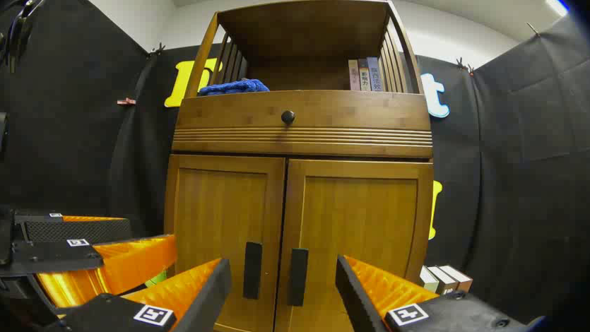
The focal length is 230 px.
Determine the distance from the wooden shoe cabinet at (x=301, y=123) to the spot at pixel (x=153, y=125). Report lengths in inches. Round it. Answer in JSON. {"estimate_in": 35}
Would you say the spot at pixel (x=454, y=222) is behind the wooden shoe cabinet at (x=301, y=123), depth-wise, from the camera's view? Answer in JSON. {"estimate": true}
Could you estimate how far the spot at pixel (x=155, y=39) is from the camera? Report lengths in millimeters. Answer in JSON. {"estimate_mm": 1546}
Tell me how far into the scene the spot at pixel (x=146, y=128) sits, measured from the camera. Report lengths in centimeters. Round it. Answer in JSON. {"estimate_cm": 94}
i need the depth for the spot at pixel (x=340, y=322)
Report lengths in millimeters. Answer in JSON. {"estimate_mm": 354}
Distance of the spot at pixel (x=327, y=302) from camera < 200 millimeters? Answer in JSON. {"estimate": false}
